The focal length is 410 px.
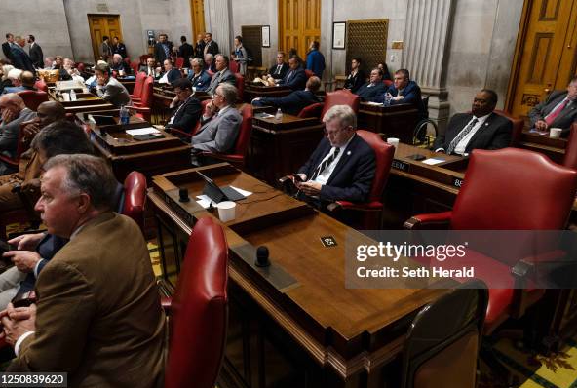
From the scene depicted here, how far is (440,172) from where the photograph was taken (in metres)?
2.73

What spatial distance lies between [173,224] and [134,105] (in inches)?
188

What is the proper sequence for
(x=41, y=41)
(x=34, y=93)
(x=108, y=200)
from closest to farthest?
1. (x=108, y=200)
2. (x=34, y=93)
3. (x=41, y=41)

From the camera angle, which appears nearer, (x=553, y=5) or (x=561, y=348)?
(x=561, y=348)

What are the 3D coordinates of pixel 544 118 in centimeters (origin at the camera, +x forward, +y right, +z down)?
(457, 288, -85)

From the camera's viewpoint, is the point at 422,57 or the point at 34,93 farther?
the point at 422,57

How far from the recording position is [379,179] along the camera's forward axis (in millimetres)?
2683

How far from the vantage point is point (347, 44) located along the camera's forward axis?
27.3 ft

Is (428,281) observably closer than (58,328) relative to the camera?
No

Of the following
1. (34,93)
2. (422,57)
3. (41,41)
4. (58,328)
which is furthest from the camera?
(41,41)

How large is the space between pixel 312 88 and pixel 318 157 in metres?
2.71

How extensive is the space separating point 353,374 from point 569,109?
4347 mm

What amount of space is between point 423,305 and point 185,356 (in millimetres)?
766

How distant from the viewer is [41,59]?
41.1 feet

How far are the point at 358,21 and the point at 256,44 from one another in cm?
371

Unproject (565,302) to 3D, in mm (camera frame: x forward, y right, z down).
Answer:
(2202, 1501, 588)

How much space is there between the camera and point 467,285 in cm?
130

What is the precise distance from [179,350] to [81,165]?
0.71 m

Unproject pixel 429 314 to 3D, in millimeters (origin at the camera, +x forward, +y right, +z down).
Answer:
(1170, 404, 345)

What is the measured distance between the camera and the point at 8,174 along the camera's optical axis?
3788mm

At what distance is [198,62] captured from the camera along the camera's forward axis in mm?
7840

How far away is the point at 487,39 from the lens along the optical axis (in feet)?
19.9

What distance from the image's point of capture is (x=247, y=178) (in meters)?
2.71
